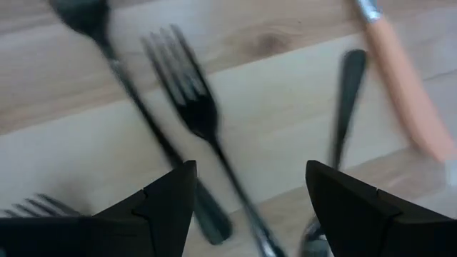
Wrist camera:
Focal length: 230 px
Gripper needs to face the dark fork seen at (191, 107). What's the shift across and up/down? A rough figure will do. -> 0.03 meters left, 0.02 meters up
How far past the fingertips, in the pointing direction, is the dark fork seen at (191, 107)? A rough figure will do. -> 0.03 meters
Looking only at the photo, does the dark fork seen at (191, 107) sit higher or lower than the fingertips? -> higher
